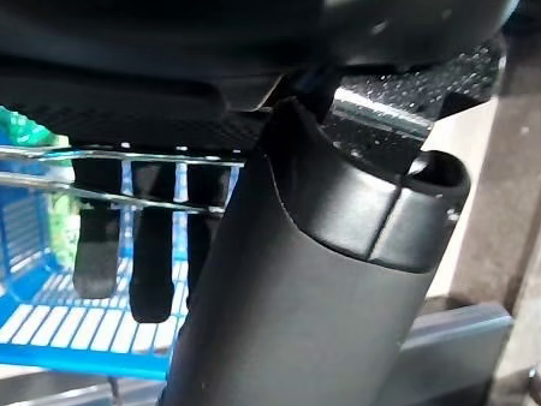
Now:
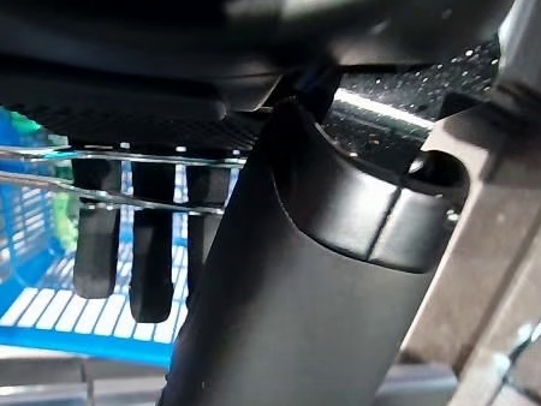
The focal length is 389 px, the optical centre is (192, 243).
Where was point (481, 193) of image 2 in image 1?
[498, 109]
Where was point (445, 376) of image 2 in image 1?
[497, 314]
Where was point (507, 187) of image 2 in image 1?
[526, 96]
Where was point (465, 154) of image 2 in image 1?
hidden
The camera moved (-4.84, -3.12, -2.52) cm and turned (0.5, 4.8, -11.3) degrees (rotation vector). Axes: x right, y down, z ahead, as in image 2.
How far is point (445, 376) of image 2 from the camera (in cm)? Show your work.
Match in image 1: (497, 314)
Lens distortion: small
With the camera's turn undone = (497, 314) rotated by (-0.5, -4.8, 11.3) degrees = (430, 366)
Shift in x = 430 − 445 = -15 px
Pixels from centre = 430 − 192 = 238 px
Depth = (focal length × move right − pixels from centre × move ahead) / shift = (389 × (-4.84) − 238 × (-2.52)) / (-15) = (-1882.76 − (-599.76)) / (-15) = -1283 / (-15) = 85.5 cm
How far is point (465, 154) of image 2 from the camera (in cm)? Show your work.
Match in image 1: hidden, so can't triangulate
Depth by eye ≈ 78.6 cm
